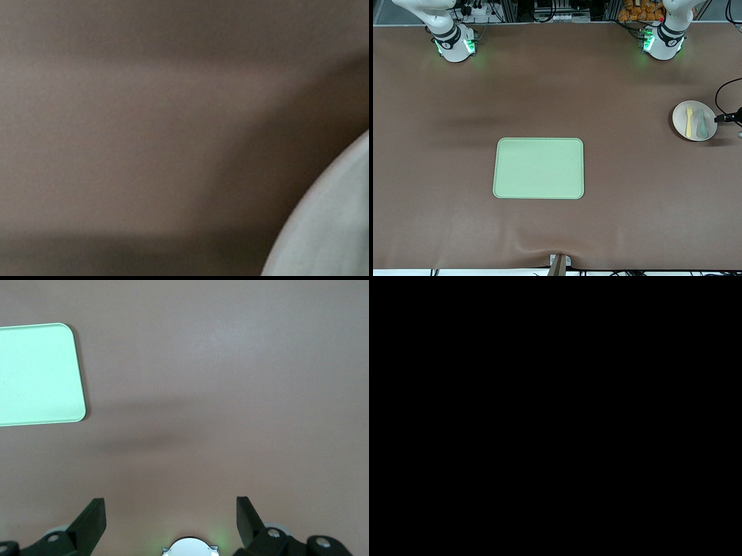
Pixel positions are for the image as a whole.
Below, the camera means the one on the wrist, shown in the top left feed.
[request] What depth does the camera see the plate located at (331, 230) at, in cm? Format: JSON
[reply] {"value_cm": 16.7}
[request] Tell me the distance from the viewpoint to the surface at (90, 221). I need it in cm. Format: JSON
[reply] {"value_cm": 16.6}
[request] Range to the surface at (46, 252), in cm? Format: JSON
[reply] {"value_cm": 17.0}
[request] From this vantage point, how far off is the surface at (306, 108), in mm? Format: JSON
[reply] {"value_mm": 154}
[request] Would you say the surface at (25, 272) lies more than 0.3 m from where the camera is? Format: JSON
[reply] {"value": false}
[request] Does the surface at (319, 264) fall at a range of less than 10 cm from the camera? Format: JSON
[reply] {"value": false}
